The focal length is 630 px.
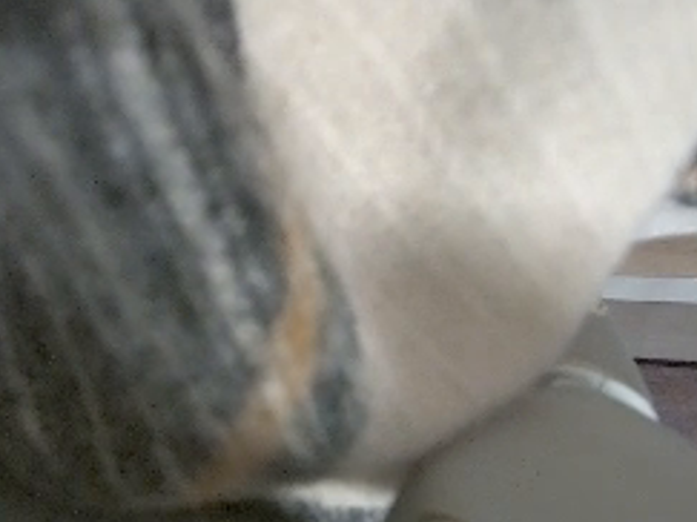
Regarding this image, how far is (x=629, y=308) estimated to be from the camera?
474 mm

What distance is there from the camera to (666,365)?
1.519ft

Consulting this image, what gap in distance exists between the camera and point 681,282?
0.480m

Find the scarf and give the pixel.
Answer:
(466, 84)

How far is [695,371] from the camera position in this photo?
0.463 m
